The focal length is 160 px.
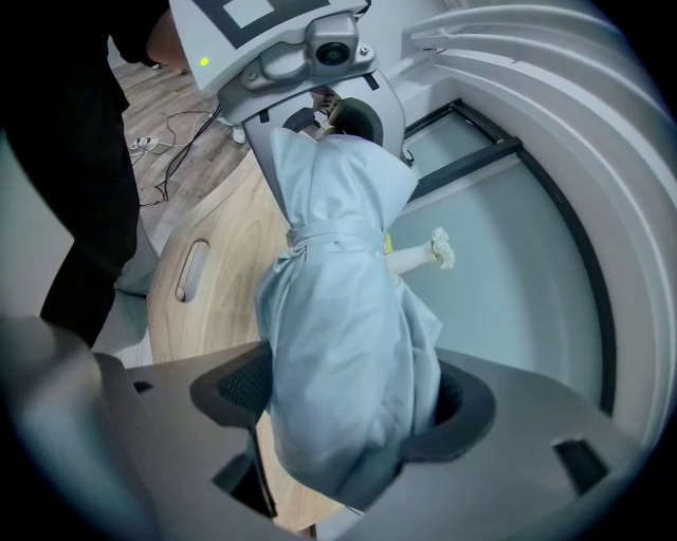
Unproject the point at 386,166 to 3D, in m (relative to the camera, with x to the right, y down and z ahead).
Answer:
(0.029, -0.064, 0.090)

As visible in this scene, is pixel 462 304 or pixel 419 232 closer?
pixel 462 304

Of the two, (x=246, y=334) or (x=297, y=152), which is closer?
(x=297, y=152)

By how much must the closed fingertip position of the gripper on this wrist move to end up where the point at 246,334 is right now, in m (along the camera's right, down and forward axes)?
(-0.174, 0.080, 0.162)

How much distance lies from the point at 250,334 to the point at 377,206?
31.5 cm

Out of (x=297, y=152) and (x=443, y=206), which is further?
(x=443, y=206)

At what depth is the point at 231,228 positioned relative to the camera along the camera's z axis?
29.4cm

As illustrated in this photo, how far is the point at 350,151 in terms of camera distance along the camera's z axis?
8.5 centimetres

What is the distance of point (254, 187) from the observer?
1.157ft

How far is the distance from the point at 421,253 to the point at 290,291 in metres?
0.56

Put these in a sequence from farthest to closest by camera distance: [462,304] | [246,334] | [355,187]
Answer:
[462,304], [246,334], [355,187]

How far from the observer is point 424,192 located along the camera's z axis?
1066 mm

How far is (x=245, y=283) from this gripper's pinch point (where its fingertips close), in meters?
0.26

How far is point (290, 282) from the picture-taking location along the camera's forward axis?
0.257 feet

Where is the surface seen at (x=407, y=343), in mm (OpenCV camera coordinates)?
(29, 34, 62)

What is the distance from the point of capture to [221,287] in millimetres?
257

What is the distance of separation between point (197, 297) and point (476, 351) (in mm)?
1101

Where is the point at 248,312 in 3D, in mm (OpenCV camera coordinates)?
(-182, 92, 282)

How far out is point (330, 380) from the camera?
0.175 feet

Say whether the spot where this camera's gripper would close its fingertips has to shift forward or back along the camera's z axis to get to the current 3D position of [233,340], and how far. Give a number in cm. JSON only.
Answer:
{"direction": "forward", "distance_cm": 13.9}

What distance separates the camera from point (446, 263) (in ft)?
1.58

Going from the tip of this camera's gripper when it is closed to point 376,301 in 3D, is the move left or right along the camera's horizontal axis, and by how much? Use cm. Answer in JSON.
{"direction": "right", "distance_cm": 2.3}

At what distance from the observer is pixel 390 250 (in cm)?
73.4

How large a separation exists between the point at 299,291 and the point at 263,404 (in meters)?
0.07

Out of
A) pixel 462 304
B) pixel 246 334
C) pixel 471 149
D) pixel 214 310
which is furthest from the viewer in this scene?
pixel 471 149

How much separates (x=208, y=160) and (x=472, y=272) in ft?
6.36

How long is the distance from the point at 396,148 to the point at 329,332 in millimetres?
128
